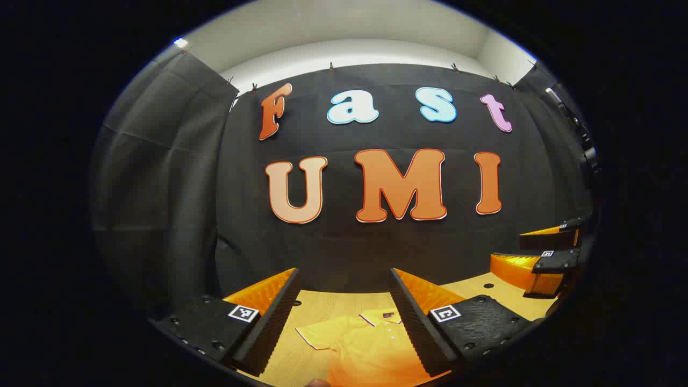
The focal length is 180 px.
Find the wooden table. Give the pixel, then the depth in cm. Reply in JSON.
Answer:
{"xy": [322, 303], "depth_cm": 62.0}

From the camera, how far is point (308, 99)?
0.765 metres

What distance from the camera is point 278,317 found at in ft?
0.246

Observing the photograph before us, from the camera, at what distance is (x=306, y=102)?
76.6cm

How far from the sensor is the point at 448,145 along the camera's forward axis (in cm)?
62.1

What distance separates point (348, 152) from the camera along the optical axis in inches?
28.01

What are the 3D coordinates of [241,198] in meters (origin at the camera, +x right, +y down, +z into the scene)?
(-0.532, 0.008, 0.776)

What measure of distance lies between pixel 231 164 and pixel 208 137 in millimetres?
286

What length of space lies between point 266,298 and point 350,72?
1.105 m

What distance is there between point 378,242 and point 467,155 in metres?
0.584

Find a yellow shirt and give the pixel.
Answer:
(371, 344)

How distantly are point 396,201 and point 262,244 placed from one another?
26.44 inches

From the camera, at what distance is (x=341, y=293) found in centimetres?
71.2

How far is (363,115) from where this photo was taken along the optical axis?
2.312 feet

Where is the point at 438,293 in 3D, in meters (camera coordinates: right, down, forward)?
(0.065, 0.076, 0.088)

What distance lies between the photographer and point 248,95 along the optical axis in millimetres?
863
